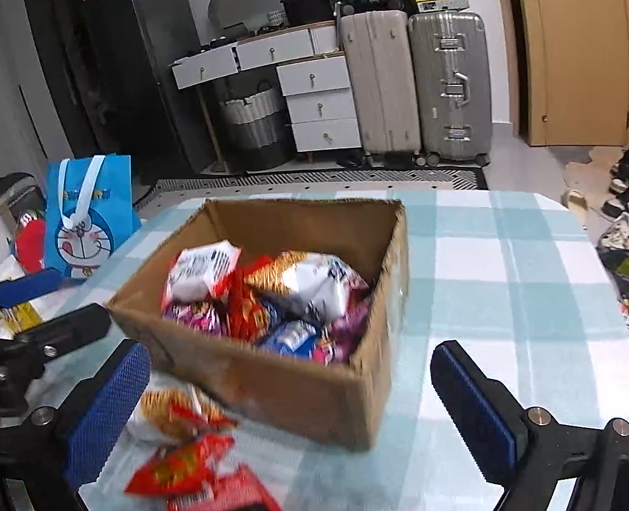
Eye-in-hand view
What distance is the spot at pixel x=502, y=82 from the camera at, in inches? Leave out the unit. 81.7
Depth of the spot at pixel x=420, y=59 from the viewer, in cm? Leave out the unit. 166.0
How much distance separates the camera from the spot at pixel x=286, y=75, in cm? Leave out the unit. 191.5
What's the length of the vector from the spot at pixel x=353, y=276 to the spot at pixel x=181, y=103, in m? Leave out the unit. 2.386
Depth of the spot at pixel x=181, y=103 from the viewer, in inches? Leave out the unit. 85.2
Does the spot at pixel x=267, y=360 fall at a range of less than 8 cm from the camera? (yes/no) no
